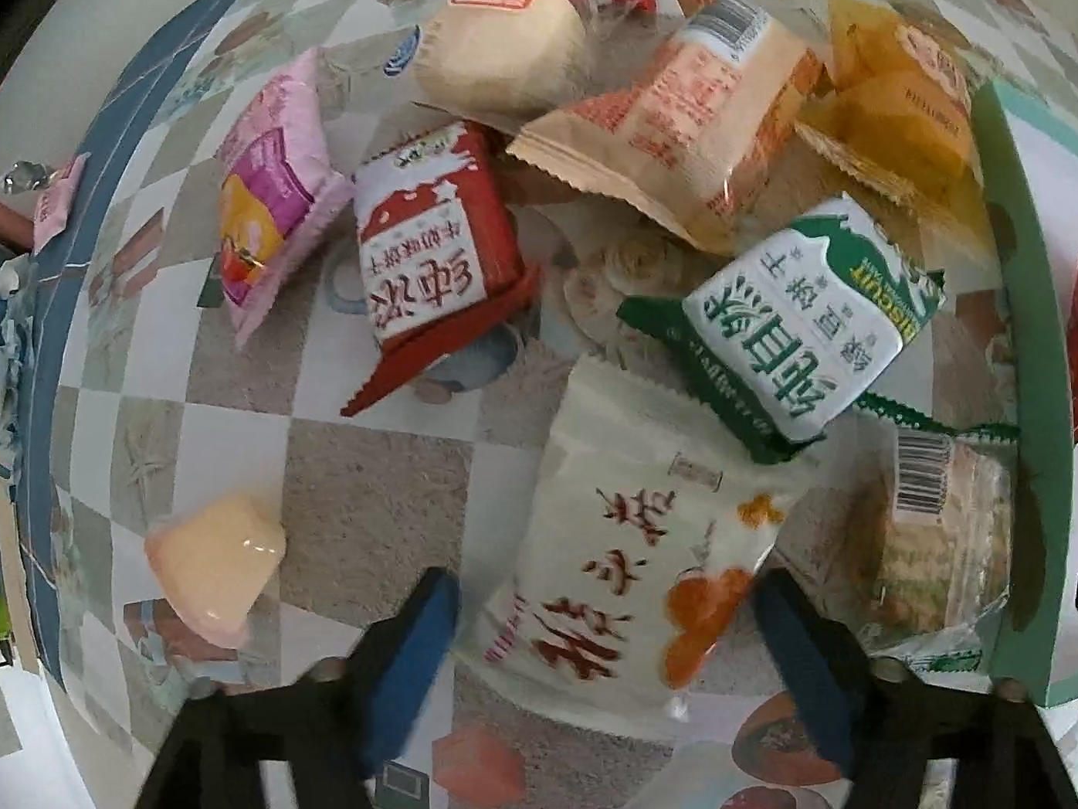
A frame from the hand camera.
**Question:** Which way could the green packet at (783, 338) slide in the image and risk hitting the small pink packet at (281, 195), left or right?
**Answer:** Left

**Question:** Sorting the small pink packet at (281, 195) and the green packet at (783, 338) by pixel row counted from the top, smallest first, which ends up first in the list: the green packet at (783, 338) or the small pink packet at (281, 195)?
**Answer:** The small pink packet

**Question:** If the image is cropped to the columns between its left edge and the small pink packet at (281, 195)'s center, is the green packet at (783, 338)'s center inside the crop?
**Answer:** No

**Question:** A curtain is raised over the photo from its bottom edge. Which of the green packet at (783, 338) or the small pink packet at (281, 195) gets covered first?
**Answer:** The green packet

